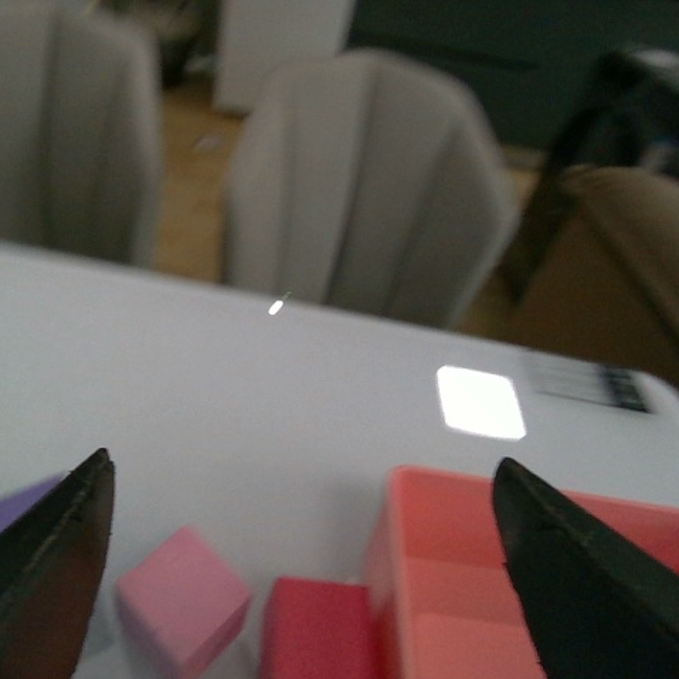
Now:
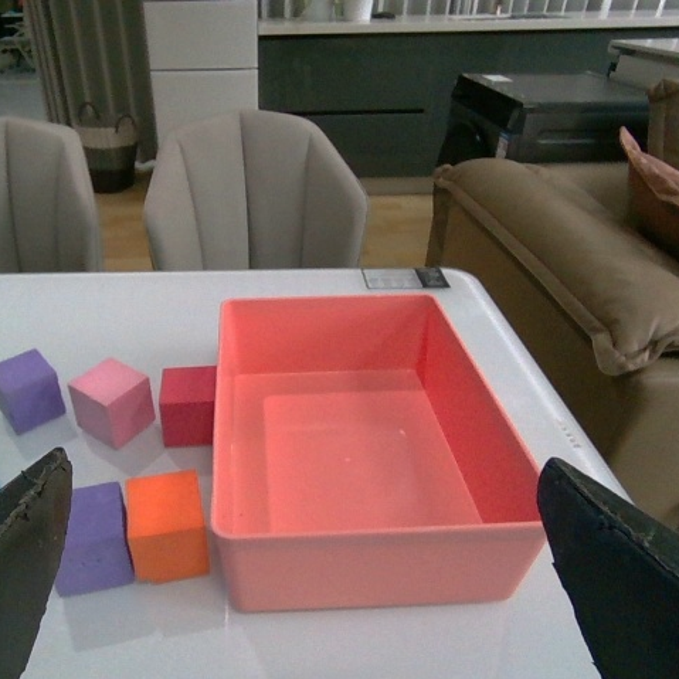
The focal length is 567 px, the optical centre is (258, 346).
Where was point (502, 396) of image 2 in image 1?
out of view
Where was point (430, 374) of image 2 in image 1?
hidden
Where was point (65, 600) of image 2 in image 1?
out of view
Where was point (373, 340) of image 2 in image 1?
hidden
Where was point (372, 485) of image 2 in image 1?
out of view
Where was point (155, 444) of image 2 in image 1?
out of view
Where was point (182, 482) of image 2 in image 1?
out of view
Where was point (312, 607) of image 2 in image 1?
out of view
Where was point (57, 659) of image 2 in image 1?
out of view
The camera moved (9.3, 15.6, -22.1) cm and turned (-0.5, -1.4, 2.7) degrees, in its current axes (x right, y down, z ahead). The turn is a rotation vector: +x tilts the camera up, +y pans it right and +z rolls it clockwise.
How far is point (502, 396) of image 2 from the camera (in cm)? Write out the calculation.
Match in image 1: out of view, so can't triangulate
Depth by eye ≈ 64.4 cm
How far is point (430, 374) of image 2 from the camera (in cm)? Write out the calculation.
Match in image 1: hidden, so can't triangulate
Depth by eye ≈ 62.7 cm
